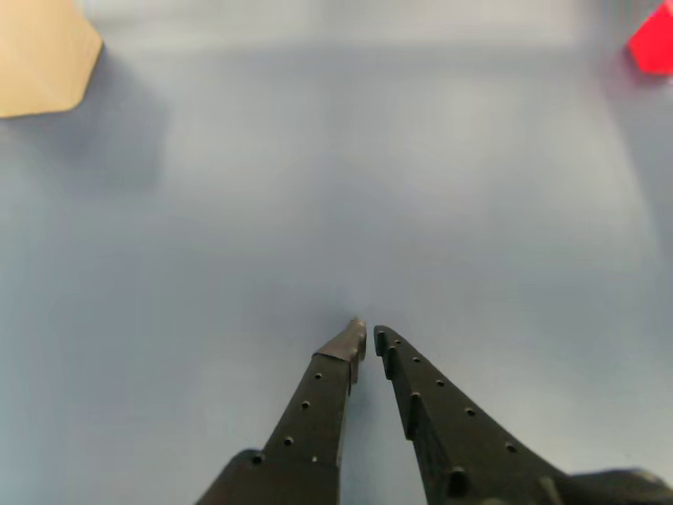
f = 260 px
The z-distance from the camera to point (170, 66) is 8 inches.
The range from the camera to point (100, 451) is 5 inches.
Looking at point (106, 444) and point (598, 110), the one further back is point (598, 110).
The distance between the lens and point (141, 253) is 6 inches.
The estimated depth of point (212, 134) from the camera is 7 inches.
